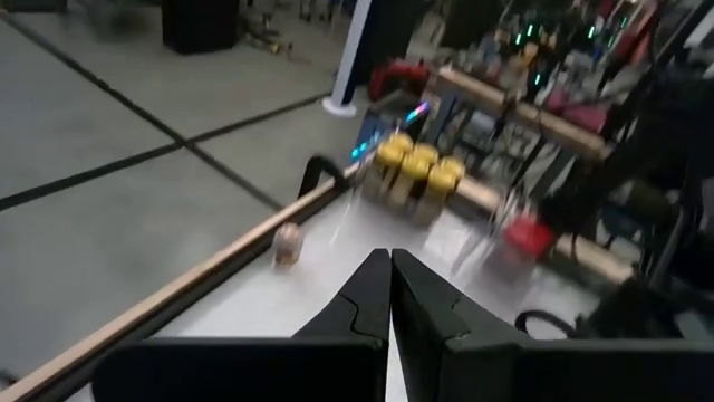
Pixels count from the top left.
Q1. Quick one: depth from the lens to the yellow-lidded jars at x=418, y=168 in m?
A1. It's roughly 0.63 m from the lens.

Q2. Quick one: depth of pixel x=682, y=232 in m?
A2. It's roughly 0.26 m from the lens.

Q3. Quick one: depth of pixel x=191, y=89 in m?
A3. It's roughly 2.65 m from the lens.

